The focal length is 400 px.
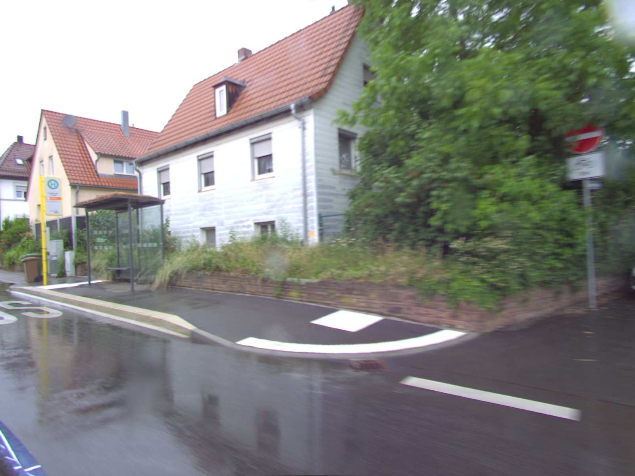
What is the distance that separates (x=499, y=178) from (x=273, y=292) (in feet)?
16.7

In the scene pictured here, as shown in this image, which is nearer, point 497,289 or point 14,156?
point 497,289

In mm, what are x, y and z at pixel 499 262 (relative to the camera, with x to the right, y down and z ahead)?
(2768, 371, 6053)

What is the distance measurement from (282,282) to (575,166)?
20.1 feet

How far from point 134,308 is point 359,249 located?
8.05 m

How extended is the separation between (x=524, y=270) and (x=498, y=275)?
44 centimetres

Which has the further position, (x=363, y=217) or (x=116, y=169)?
(x=116, y=169)

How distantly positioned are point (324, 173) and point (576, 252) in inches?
240

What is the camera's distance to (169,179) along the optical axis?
15.4m

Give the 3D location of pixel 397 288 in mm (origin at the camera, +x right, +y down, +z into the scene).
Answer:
(1385, 856, 6882)

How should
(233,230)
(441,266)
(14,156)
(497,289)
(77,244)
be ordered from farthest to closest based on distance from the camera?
1. (14,156)
2. (77,244)
3. (233,230)
4. (441,266)
5. (497,289)

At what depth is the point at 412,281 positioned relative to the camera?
6773mm

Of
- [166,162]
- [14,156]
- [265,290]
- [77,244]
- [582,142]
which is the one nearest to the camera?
[582,142]

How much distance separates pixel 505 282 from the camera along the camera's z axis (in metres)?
5.99

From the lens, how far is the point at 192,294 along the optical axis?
10.5 metres

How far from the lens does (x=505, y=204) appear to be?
20.2ft

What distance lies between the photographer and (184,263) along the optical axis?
1094cm

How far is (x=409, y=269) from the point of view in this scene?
6953mm

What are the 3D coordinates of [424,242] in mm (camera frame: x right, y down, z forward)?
(1959, 86, 7290)

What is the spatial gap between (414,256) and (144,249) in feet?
30.4

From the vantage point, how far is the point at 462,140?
20.3ft

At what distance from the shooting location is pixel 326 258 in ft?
27.6
